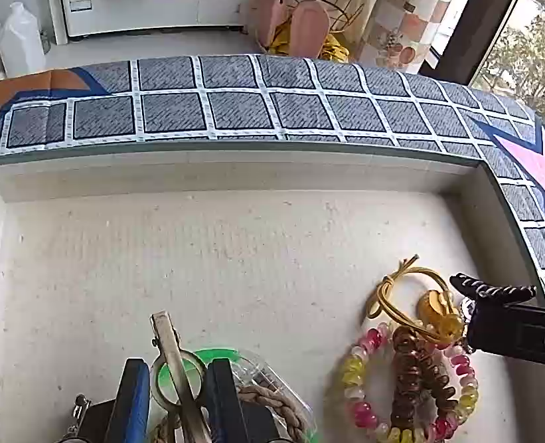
<question>Could you estimate how much farther the spot at pixel (318, 100) is from the camera than the spot at pixel (145, 109)? Answer in a sentence.</question>
<answer>I'd say 41 millimetres.</answer>
<question>Is it the spot at pixel (137, 45) or the white tray at (228, 174) that's closer to the camera? Answer in a sentence.</question>
<answer>The white tray at (228, 174) is in front.</answer>
<question>If you measured from the camera, would the spot at pixel (205, 181) or the spot at pixel (502, 56) be closer? Tell me briefly.</question>
<answer>the spot at pixel (205, 181)</answer>
